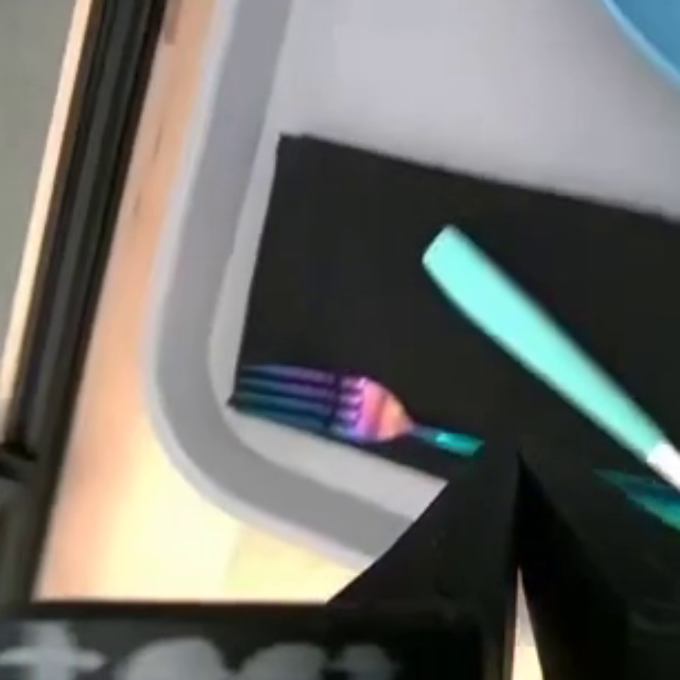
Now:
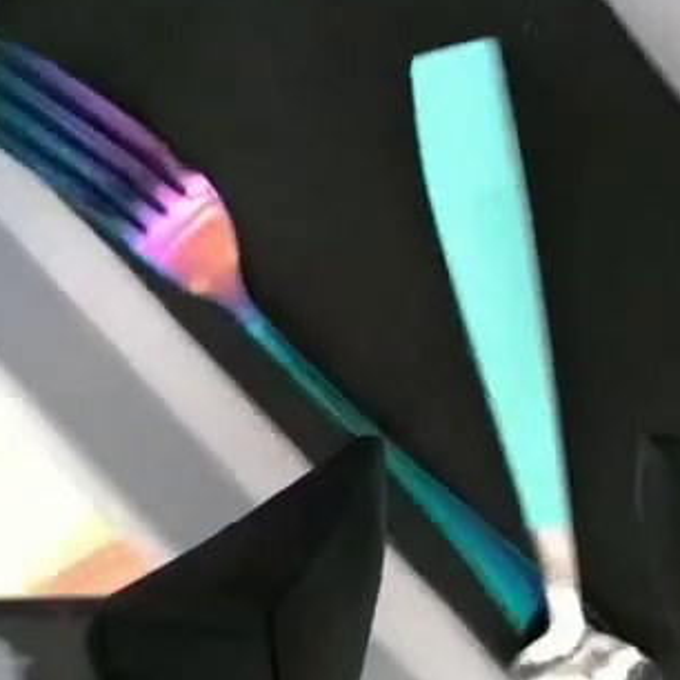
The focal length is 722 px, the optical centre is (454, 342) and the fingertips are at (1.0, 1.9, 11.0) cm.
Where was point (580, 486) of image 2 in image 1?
[651, 406]
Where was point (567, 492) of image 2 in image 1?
[647, 415]
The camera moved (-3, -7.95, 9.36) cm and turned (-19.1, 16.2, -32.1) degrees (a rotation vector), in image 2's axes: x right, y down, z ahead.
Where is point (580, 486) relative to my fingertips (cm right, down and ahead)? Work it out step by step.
In image 1: (651, 406)
Lens distortion: small
Corrected for the turn = (651, 406) rotated by (19.1, -16.2, 32.1) degrees = (455, 213)
Parallax in y = 213 - 486 = -273 px
Pixels from centre = 213 - 342 = -129 px
Depth = (focal length · move down - pixels from centre · move ahead) / parallax = (722 · (-7.95) - (-129) · 9.36) / (-273) = (-5739.9 - (-1207.44)) / (-273) = -4532.46 / (-273) = 16.6 cm
Right of the camera = (x - centre x) · depth / focal length = (580 - 454) · 16.6 / 722 = 2.9 cm
Down from the camera = (y - centre y) · depth / focal length = (486 - 342) · 16.6 / 722 = 3.3 cm
Offset = (right, down, depth) - fingertips = (2.9, 3.3, 16.6) - (1.0, 1.9, 11.0) = (1.9, 1.4, 5.6) cm
Between the fingers? no
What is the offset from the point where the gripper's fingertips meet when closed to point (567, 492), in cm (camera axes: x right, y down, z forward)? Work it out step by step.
In image 1: (647, 415)
Lens distortion: small
Corrected for the turn = (647, 415) rotated by (19.1, -16.2, 32.1) degrees = (447, 218)
Parallax in y = 218 - 492 = -274 px
Pixels from centre = 218 - 342 = -124 px
Depth = (focal length · move down - pixels from centre · move ahead) / parallax = (722 · (-7.95) - (-124) · 9.36) / (-274) = (-5739.9 - (-1160.64)) / (-274) = -4579.26 / (-274) = 16.7 cm
Right of the camera = (x - centre x) · depth / focal length = (567 - 454) · 16.7 / 722 = 2.6 cm
Down from the camera = (y - centre y) · depth / focal length = (492 - 342) · 16.7 / 722 = 3.5 cm
Offset = (right, down, depth) - fingertips = (2.6, 3.5, 16.7) - (1.0, 1.9, 11.0) = (1.6, 1.6, 5.7) cm
Between the fingers? no
